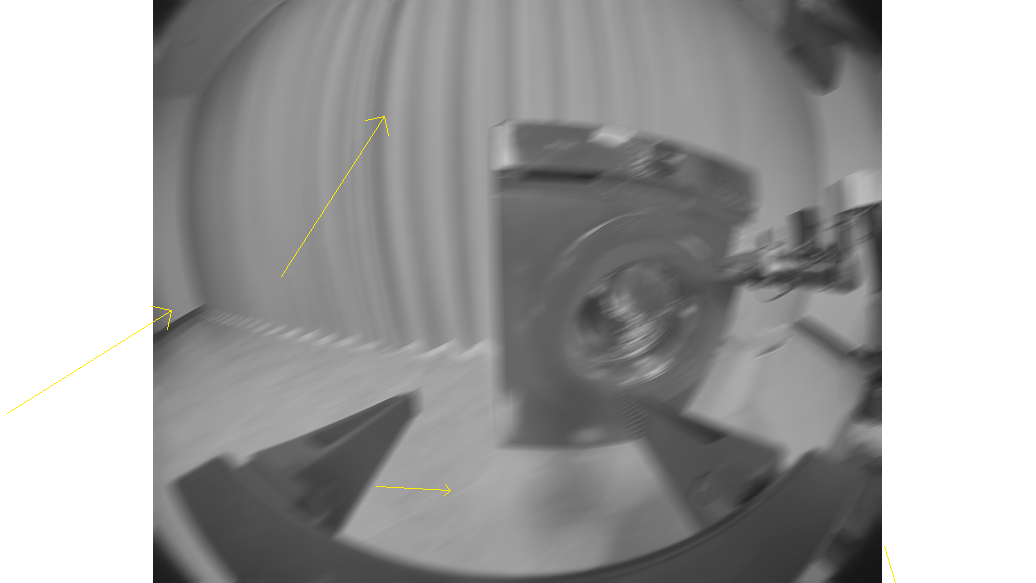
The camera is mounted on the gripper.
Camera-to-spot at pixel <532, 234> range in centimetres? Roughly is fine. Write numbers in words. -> thirty-six centimetres
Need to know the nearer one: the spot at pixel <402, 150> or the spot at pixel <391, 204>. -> the spot at pixel <402, 150>
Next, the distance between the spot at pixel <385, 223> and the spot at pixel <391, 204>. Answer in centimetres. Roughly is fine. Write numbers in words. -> nine centimetres
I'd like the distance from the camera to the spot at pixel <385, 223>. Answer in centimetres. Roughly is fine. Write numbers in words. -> eighty-four centimetres
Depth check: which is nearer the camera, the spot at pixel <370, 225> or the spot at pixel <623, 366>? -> the spot at pixel <623, 366>
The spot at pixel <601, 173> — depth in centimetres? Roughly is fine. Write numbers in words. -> thirty-one centimetres
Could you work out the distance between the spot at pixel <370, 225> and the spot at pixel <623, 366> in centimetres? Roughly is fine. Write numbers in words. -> one hundred seven centimetres
